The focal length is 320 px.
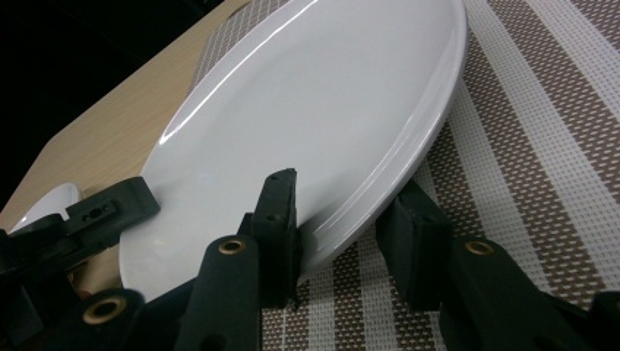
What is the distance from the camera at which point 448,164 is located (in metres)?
0.123

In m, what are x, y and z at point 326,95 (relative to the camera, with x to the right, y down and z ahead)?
(0.009, -0.039, 0.158)

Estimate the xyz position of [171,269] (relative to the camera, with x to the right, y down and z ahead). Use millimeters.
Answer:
(-62, 43, 144)

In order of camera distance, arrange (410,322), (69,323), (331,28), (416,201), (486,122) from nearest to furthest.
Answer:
(69,323), (416,201), (410,322), (486,122), (331,28)

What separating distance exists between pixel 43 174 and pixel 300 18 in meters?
0.542

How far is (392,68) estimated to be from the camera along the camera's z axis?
0.123 meters

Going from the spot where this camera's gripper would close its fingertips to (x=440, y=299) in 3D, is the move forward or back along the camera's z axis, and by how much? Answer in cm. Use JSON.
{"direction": "back", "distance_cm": 4.1}

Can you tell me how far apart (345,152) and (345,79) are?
0.050 metres

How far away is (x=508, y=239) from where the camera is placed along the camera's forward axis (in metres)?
0.099

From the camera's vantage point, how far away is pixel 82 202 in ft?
0.555

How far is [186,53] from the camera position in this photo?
1.305 feet

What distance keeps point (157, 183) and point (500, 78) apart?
0.197 meters

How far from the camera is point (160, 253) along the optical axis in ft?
0.530

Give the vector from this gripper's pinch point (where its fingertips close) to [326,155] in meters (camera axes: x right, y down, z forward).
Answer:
(-0.002, -0.014, 0.015)

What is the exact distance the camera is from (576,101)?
0.108 meters

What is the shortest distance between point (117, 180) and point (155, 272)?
213 mm

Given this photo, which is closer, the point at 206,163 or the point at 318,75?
the point at 318,75

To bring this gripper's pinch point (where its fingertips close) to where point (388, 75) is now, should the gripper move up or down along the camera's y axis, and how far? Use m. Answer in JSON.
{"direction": "up", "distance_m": 0.045}

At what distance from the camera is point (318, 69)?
17.2cm

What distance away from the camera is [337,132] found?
0.435 feet

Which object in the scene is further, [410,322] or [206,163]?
[206,163]

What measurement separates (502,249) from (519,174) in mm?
53

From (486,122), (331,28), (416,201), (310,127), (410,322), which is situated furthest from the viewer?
(331,28)

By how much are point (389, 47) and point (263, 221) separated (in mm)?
98

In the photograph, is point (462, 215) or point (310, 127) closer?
point (462, 215)

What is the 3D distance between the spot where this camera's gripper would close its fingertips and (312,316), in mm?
50

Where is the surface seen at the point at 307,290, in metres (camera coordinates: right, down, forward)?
(-0.001, 0.047, 0.130)
